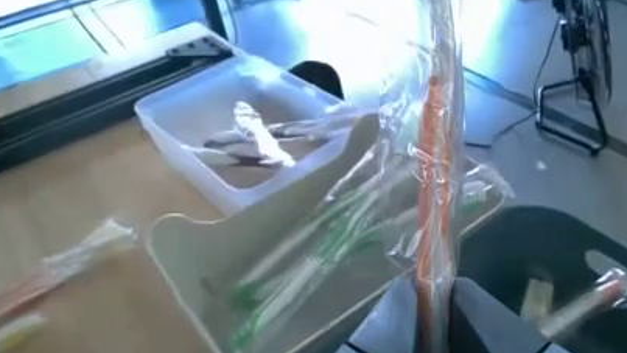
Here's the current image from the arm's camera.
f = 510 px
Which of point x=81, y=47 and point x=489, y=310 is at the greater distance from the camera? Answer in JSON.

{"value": "point x=81, y=47"}

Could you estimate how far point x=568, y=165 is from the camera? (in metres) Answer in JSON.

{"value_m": 1.65}

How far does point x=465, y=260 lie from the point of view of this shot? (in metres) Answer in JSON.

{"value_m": 0.28}

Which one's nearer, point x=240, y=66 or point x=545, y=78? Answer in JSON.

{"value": "point x=240, y=66"}

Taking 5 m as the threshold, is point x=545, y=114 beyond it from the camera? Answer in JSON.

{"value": false}

